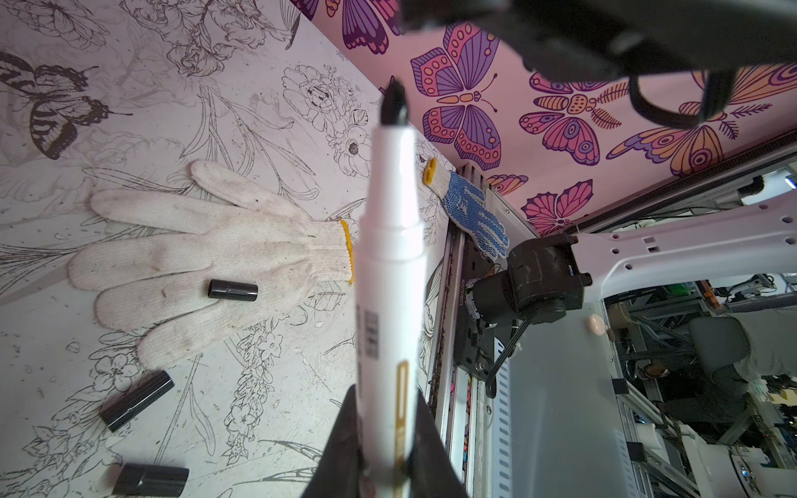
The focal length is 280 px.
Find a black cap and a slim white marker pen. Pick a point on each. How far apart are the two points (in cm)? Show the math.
Black cap: pixel (142, 479), depth ≈ 16.0 cm
Slim white marker pen: pixel (388, 250), depth ≈ 4.7 cm
Difference in the image plane ≈ 18.7 cm
Depth difference = 16.0 − 4.7 = 11.3 cm
Straight-line distance = √(difference in the image plane² + depth difference²) = √(18.7² + 11.3²) = 21.8 cm
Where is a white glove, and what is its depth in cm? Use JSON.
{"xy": [258, 242], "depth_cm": 26.0}
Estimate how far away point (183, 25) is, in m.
0.303
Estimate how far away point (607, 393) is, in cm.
60.1
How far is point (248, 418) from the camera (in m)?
0.210
